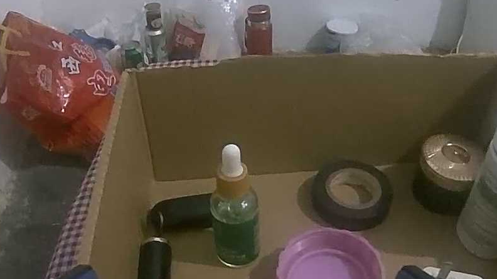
(1) Looking at the dropper bottle located at (233,201), how wide is it? No need to be exact.
Solution: The dropper bottle located at (233,201) has a width of 3 cm.
(2) If you stretched a string from the dropper bottle located at (233,201) straight to the cardboard box located at (296,113), how long would it be? No need to be exact.
Solution: In the real scene, the dropper bottle located at (233,201) and the cardboard box located at (296,113) are separated by 11 cm, point to point.
(3) Where along the depth axis is the dropper bottle located at (233,201), counting from the camera? No need to be exact.
Solution: In camera coordinates, the dropper bottle located at (233,201) has a depth of 33 cm.
(4) Estimate the distance from the camera to the cardboard box located at (296,113). No need to be exact.
Solution: From where the picture was taken, the cardboard box located at (296,113) is about 40 cm away.
